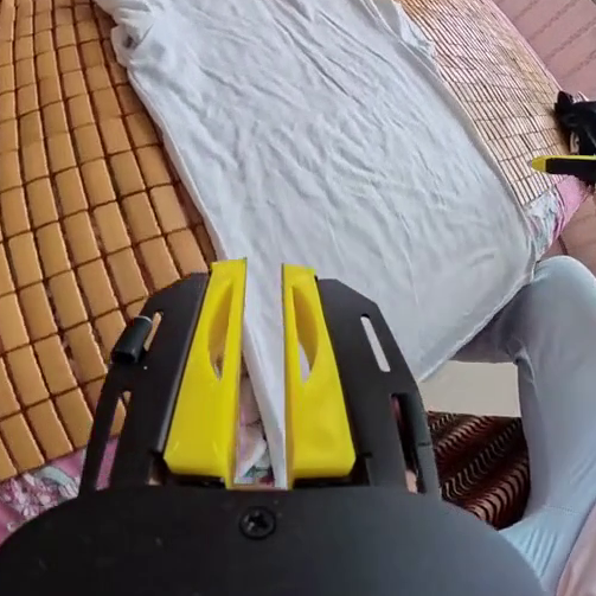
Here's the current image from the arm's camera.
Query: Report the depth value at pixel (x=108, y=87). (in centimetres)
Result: 24.9 cm or so.
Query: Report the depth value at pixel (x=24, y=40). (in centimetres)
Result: 21.3 cm or so.
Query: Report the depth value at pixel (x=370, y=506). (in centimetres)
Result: 5.3 cm or so.
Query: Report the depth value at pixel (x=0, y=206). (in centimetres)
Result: 19.4 cm or so.
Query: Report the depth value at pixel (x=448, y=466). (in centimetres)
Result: 46.8 cm or so.
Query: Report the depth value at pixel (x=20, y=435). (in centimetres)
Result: 17.8 cm or so.
